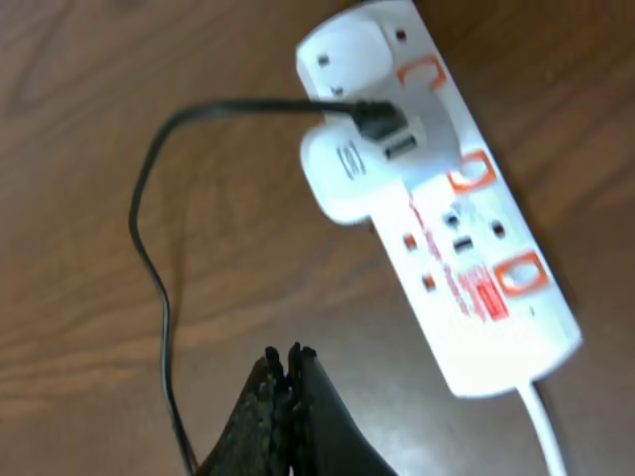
I'm checking: the spot at pixel [25, 76] further than 0.2 m from the camera? True or false?
Answer:
true
How far is the red switches at [511, 275] to the white adapter at [360, 169], in m? Leave out the unit.
Answer:
0.088
farther from camera: the red switches at [511, 275] or the spot at pixel [110, 202]?
Answer:
spot at pixel [110, 202]
Is the white adapter at [360, 169] or is the spot at pixel [236, 339] the farther one from the camera?
Answer:
spot at pixel [236, 339]
Depth of the spot at pixel [455, 430] from the viewer, in m? Leave out the unit.
Answer:
0.244
Camera-to-spot at pixel [386, 53] range, in m? Leave out the unit.
Answer:
0.218
Range to the spot at pixel [257, 292], in m? Leave out the unit.
Answer:
0.276
how far is it the spot at pixel [257, 292] to the spot at pixel [25, 76]
Give it in m. Leave out the unit.
Answer:
0.272
